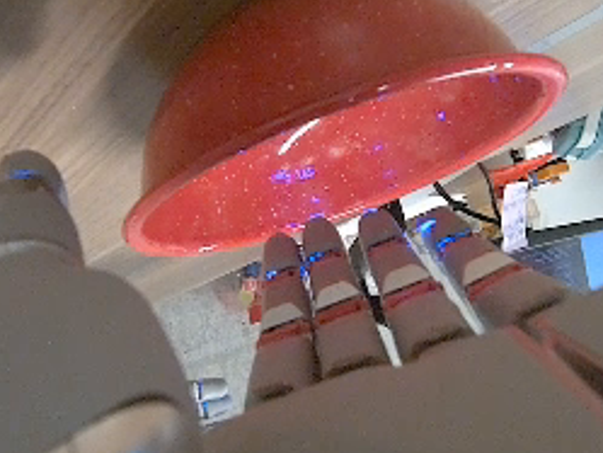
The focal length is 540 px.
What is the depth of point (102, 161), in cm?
26.6
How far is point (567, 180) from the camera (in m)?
1.999
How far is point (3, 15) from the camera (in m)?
0.149
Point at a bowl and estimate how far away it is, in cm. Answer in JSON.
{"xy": [357, 85], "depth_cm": 13.0}
